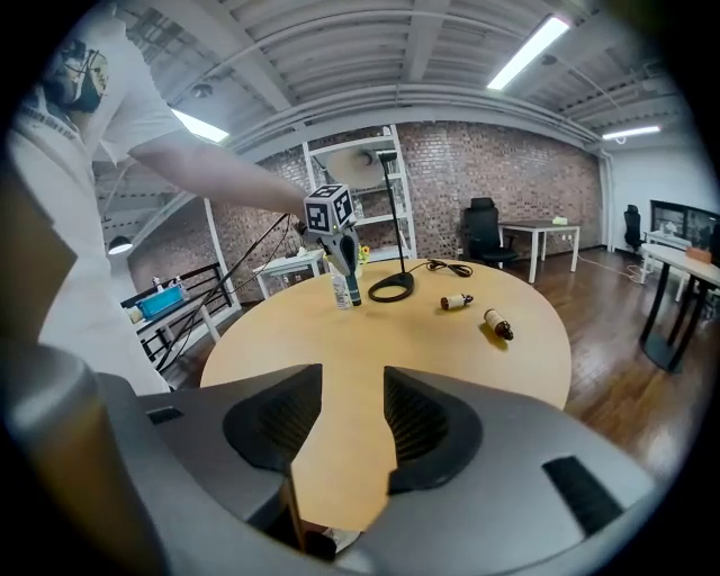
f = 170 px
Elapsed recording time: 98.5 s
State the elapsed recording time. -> The elapsed recording time is 98.5 s.
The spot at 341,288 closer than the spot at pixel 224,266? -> yes
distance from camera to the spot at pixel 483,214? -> The camera is 1.85 m from the spot at pixel 483,214.
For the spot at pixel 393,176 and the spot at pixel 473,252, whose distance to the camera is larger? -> The spot at pixel 473,252 is further.
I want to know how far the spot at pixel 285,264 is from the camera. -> Looks like 1.90 m.
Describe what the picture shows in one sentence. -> A fisheye view over a gripper's dark jaws shows a round table with small brown bottles and a black stand on it, while a person in white reaches in from the left with a device bearing a black-and-white marker cube.
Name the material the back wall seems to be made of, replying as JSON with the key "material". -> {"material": "brick"}
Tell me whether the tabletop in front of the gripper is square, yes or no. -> No, it's round.
